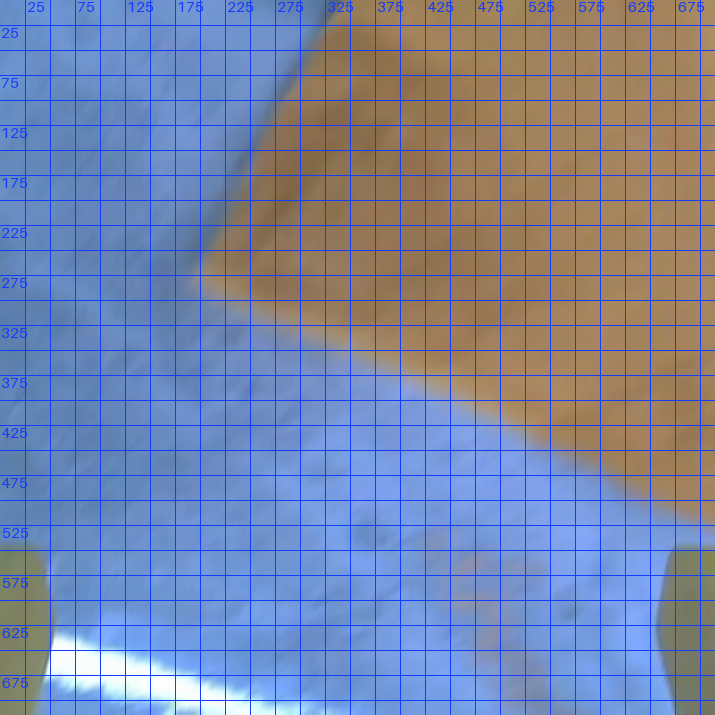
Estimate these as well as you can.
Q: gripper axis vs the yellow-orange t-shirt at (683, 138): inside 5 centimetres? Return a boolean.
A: false
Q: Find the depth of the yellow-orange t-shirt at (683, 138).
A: 16.6 centimetres
